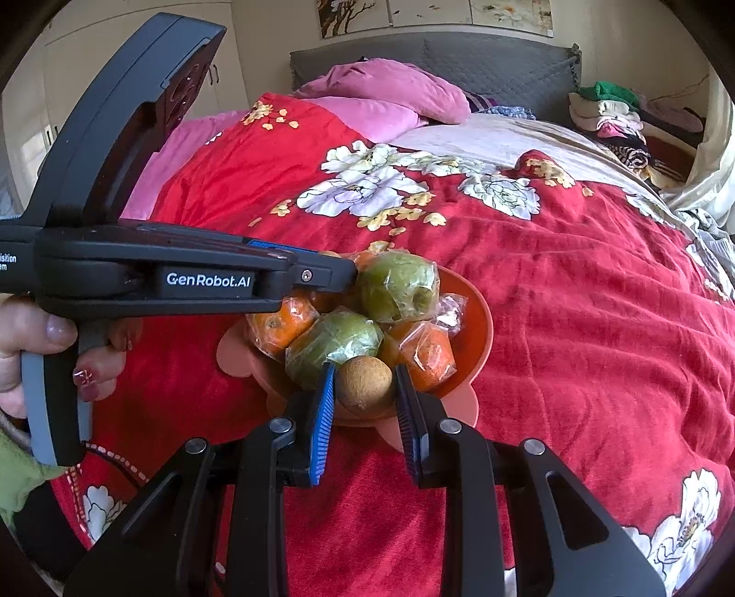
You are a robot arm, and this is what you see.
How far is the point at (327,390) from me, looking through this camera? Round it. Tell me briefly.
Looks like 10 cm.
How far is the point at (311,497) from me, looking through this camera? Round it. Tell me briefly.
Looks like 11 cm.
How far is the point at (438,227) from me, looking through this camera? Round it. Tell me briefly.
Looks like 24 cm.
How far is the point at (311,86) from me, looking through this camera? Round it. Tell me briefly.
Looks like 75 cm.
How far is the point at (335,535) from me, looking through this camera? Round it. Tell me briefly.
Looks like 9 cm.
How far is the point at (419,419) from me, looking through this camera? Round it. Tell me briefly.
Looks like 8 cm.
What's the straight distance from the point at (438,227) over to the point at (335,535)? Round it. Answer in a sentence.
I get 24 cm.
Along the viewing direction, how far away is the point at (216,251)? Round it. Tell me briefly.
7 cm.
